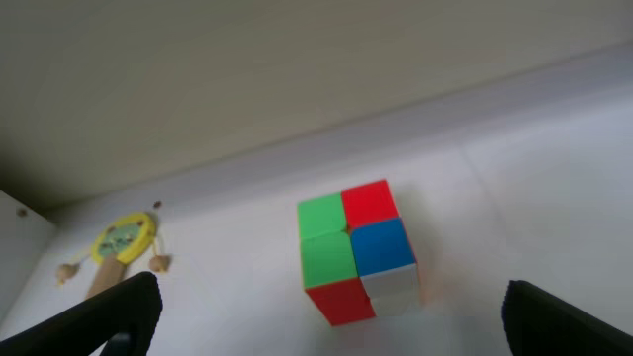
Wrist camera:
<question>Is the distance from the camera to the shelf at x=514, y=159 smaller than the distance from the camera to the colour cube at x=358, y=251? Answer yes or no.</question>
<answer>no</answer>
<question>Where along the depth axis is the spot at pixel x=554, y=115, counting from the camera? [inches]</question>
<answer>about 9.6 in</answer>
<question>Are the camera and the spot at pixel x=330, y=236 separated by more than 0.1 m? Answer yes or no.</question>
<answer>yes</answer>
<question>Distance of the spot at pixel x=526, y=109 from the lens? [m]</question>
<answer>about 0.257 m</answer>
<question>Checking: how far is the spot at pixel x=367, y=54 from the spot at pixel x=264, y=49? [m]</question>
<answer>about 0.084 m</answer>
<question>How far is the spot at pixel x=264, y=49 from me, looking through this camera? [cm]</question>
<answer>about 25.5 cm</answer>
